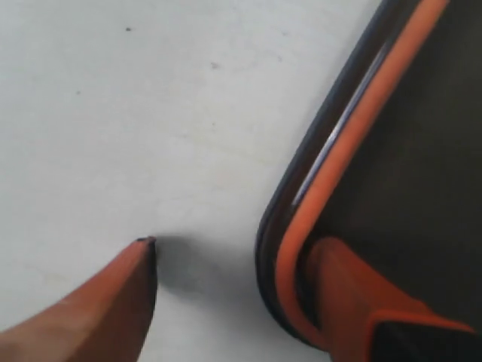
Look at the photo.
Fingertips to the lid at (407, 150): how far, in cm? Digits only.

7

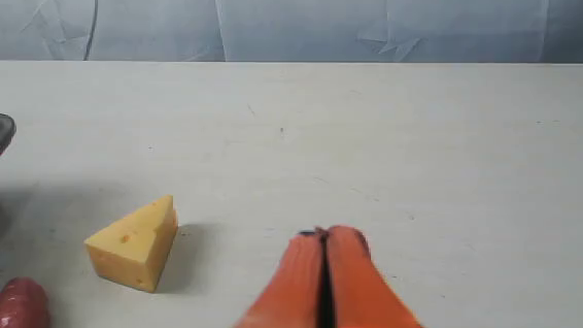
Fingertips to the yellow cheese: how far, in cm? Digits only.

27

